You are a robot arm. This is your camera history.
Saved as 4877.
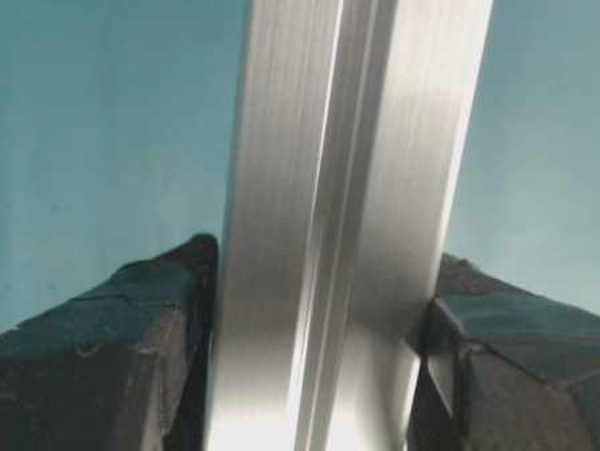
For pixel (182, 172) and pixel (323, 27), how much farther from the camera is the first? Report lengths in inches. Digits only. 10.1
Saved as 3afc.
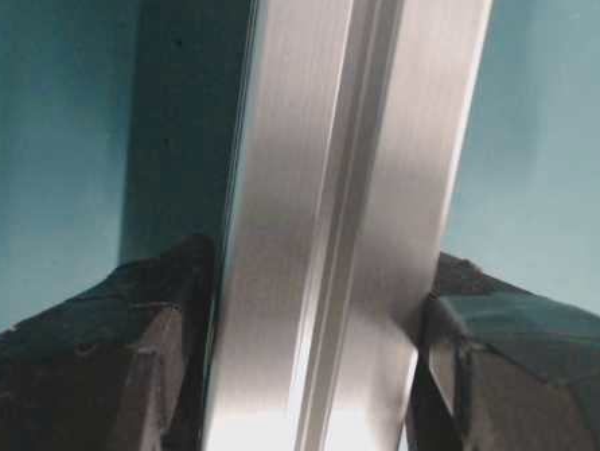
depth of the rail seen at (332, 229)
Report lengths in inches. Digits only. 4.7
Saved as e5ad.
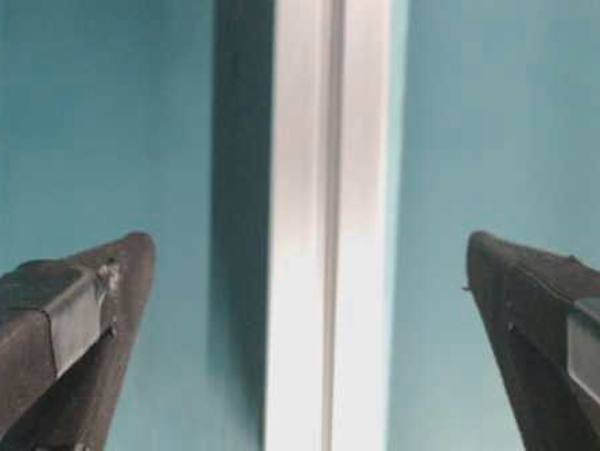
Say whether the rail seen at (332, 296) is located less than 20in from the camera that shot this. yep
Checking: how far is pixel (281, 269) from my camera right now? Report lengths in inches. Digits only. 10.1
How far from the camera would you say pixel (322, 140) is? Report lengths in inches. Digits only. 9.9
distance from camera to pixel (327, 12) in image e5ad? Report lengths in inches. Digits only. 9.8
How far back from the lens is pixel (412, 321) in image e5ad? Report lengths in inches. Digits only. 11.7
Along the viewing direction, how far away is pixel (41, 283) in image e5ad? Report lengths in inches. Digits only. 4.5
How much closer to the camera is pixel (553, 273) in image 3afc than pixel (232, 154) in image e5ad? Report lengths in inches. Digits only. 3.9
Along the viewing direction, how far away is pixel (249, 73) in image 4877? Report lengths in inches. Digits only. 4.3
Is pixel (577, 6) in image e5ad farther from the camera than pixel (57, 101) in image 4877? nope
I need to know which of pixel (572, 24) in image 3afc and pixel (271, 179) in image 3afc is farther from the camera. pixel (572, 24) in image 3afc
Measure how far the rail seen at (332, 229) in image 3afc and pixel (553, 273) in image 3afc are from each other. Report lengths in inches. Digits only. 3.1
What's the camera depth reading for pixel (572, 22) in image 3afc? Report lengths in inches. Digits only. 6.4
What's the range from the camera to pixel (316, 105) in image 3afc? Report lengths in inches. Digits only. 4.4
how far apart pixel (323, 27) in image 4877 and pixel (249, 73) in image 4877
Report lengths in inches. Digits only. 0.4
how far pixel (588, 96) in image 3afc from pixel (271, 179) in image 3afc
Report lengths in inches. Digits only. 3.3
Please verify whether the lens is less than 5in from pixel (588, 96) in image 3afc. nope
